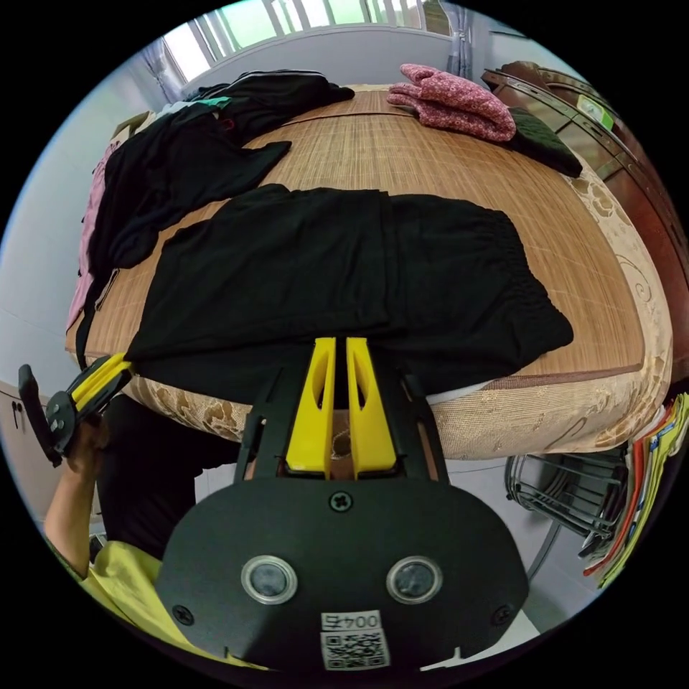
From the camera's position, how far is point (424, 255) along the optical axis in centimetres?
16.4

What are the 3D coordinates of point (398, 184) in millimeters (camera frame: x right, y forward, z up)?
(81, 227, 239)

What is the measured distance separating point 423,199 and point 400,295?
0.131 meters

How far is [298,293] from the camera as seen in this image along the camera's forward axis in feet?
0.569

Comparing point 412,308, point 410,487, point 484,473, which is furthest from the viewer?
point 484,473

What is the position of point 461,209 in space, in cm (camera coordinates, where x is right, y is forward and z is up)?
(13.4, 16.9, 15.7)

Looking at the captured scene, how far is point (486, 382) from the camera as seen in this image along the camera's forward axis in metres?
0.150

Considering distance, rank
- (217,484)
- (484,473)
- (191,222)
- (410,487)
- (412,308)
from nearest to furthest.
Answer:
1. (410,487)
2. (412,308)
3. (191,222)
4. (484,473)
5. (217,484)

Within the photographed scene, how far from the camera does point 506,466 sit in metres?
0.547

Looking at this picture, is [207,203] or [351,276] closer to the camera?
[351,276]

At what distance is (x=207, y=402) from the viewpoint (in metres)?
0.187

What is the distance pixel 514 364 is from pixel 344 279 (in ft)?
0.537

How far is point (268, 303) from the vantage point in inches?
6.87

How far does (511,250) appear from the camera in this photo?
152 millimetres

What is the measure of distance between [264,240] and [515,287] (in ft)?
0.832

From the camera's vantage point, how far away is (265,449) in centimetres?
6.2

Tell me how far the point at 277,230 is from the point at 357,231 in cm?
8.6

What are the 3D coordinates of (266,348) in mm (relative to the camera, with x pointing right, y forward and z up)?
(-67, 169, 1)

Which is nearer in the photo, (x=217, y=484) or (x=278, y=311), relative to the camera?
(x=278, y=311)

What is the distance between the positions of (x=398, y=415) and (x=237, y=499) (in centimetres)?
6.3

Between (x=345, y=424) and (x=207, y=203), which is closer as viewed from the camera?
(x=345, y=424)

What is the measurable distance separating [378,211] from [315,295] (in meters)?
0.115

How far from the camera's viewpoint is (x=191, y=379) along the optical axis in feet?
0.567
